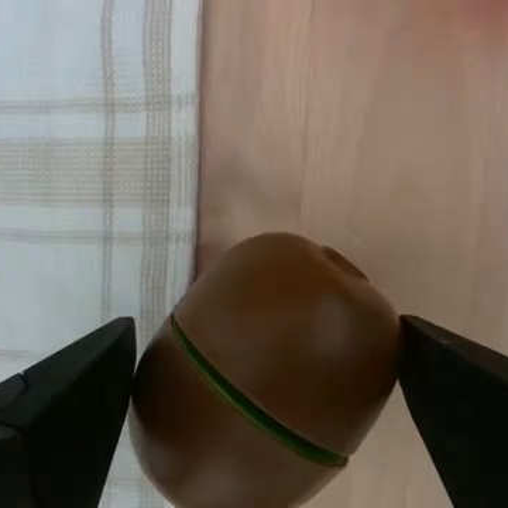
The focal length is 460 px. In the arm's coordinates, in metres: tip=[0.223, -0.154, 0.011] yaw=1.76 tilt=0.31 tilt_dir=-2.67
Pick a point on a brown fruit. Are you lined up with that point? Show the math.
Brown fruit: pixel (267, 371)
Going straight down, the gripper lands at: (255, 338)
Gap right in the image ≈ 0.002 m
Gap up in the image ≈ 0.000 m
Image right, in the arm's axes = (cos(yaw), sin(yaw)) = (cos(1.76), sin(1.76)) = (-0.188, 0.982)
Image up, in the arm's axes = (-sin(yaw), cos(yaw)) = (-0.982, -0.188)
Move = gap right * image right + gap up * image up = 0.002 * (-0.188, 0.982) + 0.000 * (-0.982, -0.188) = (0.000, 0.002) m
Target = tip + move = (0.223, -0.154) + (0.000, 0.002) = (0.223, -0.152) m
Distance to move = sqrt(0.000^2 + 0.002^2) = 0.002 m
Lined up (within 0.02 m)? 0.002 < 0.02, so yes
